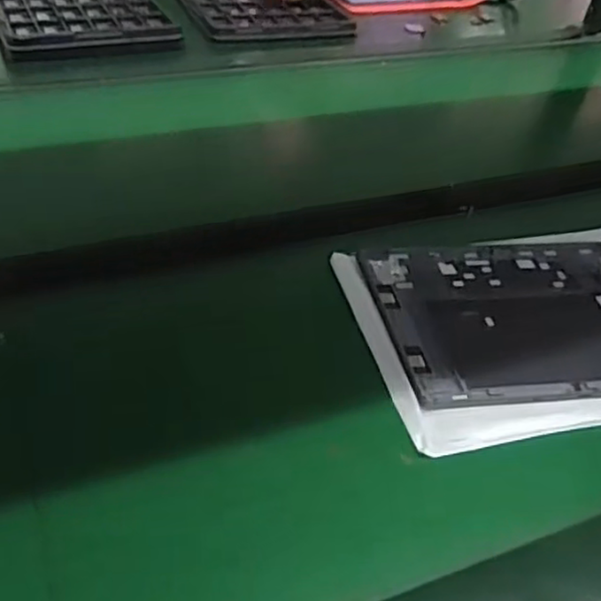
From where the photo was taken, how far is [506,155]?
3.942 feet

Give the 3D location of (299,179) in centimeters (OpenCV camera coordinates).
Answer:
(-0.3, -21.8, 115.9)

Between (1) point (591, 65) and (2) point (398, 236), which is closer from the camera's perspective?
(2) point (398, 236)

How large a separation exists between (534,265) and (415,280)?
0.12 metres

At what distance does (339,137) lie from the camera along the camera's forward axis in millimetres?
1154

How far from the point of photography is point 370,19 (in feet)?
3.14

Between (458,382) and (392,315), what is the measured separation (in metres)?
0.07

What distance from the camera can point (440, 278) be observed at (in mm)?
578

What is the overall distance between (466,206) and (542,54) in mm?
572

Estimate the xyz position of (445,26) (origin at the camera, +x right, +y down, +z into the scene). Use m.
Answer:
(0.231, -0.442, 1.053)

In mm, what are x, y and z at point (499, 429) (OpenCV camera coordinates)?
(133, 86, 462)

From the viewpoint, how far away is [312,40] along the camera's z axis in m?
0.93

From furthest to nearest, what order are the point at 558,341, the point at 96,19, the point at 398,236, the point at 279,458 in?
the point at 96,19, the point at 398,236, the point at 558,341, the point at 279,458

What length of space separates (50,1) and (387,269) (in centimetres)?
64.9

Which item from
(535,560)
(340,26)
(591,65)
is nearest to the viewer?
(535,560)

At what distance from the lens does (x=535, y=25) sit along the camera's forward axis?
179.1cm

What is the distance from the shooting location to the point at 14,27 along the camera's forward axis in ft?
2.54

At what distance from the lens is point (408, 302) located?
1.791 ft

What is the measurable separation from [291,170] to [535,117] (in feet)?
1.41

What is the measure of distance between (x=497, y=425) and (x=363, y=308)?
132 millimetres

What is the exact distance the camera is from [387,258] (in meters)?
0.58

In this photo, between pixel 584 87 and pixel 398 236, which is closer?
pixel 398 236
